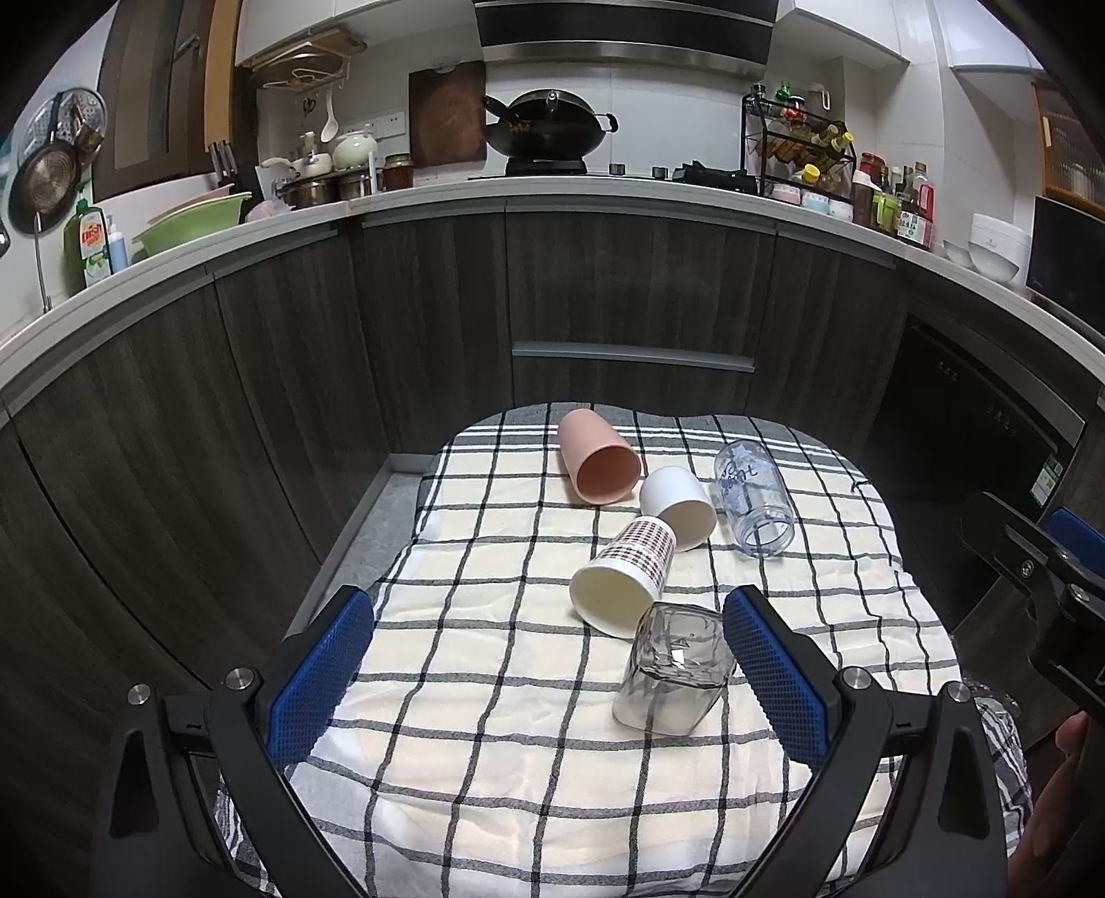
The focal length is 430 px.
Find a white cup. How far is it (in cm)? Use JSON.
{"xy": [677, 505], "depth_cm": 36.2}
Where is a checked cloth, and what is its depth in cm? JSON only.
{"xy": [483, 691], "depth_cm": 28.4}
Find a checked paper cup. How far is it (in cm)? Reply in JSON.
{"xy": [625, 577], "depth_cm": 29.1}
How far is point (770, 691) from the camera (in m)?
0.074
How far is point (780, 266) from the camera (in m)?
0.762
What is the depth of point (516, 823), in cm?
20.1
